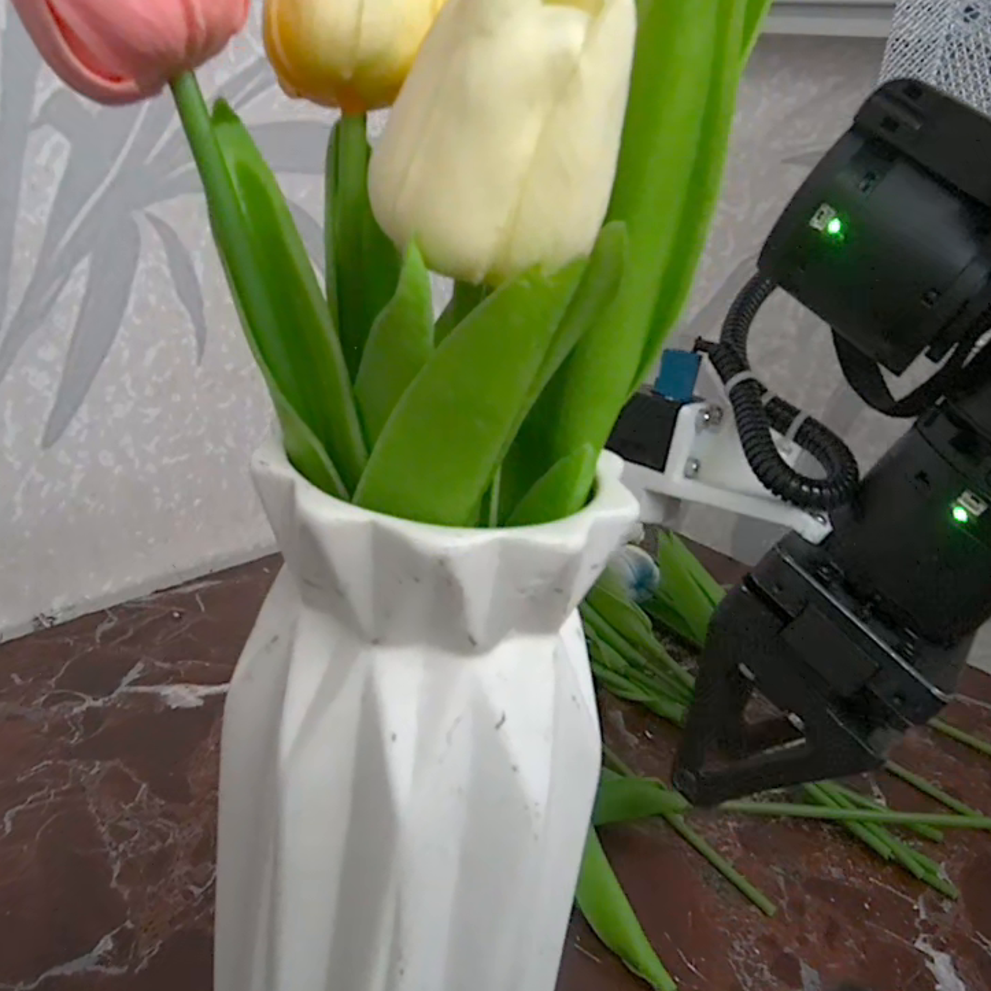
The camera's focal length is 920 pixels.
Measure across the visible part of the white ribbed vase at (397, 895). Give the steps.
Physical span ≈ 7.0 cm
Opposite edges: (217, 875), (567, 915)
Span in pixels = √((567 − 217)² + (915 − 875)²) = 352 px
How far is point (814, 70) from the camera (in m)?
0.668
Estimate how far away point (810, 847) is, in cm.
44.8
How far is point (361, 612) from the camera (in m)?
0.153
